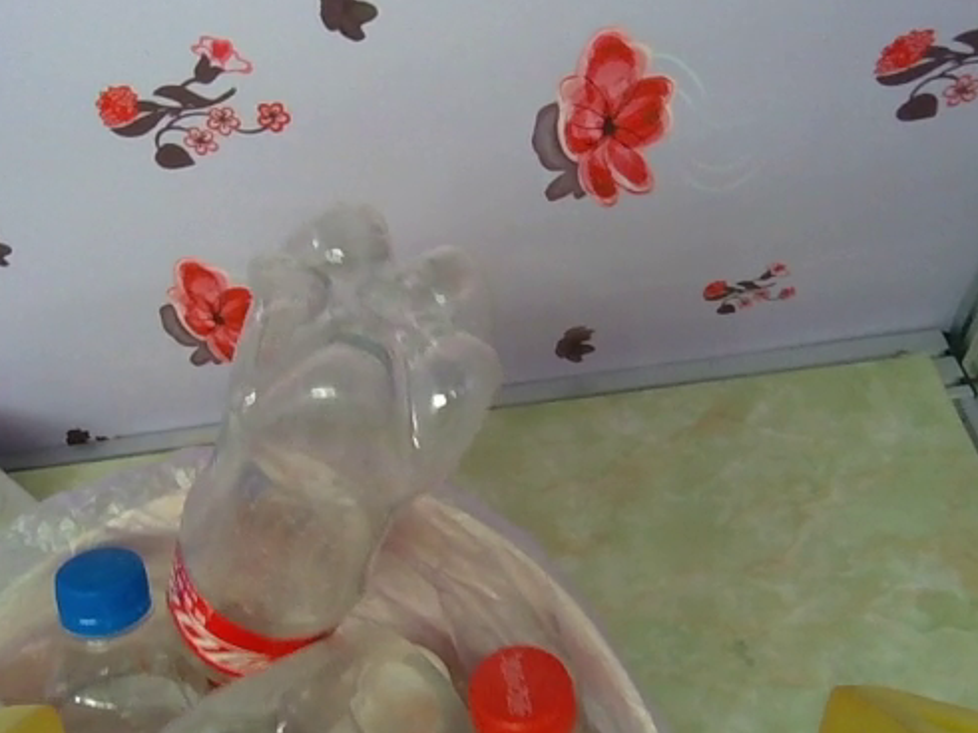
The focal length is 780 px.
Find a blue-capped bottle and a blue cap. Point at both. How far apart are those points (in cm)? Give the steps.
Blue-capped bottle: pixel (126, 678), depth ≈ 26.5 cm
Blue cap: pixel (104, 588), depth ≈ 26.1 cm
Difference across the image ≈ 3.2 cm
Depth difference = 26.5 − 26.1 = 0.4 cm
Straight-line distance = √(difference across the image² + depth difference²) = √(3.2² + 0.4²) = 3.2 cm
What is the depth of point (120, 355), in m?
0.670
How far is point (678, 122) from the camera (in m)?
0.489
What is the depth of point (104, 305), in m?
0.624
